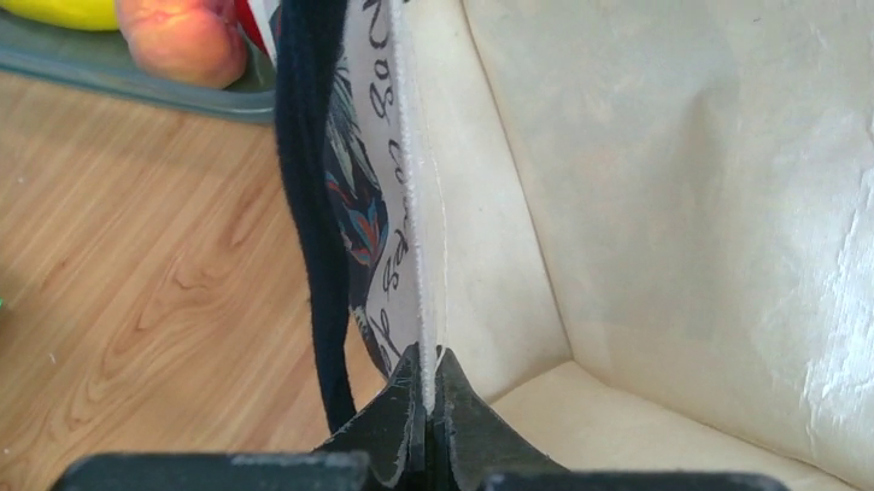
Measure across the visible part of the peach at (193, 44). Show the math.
Physical size ≈ 6.9 cm
Edge pixels: (128, 44), (244, 44)
Size in the image = 244 - 128 = 116 px
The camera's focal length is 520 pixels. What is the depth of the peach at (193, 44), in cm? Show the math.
Depth = focal length * physical size / size in the image = 520 * 6.9 / 116 = 30.9 cm
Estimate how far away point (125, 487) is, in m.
0.03
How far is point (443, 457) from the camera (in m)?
0.08
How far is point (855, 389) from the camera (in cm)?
20.4
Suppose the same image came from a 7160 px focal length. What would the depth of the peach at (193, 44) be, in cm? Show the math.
Depth = focal length * physical size / size in the image = 7160 * 6.9 / 116 = 425.9 cm
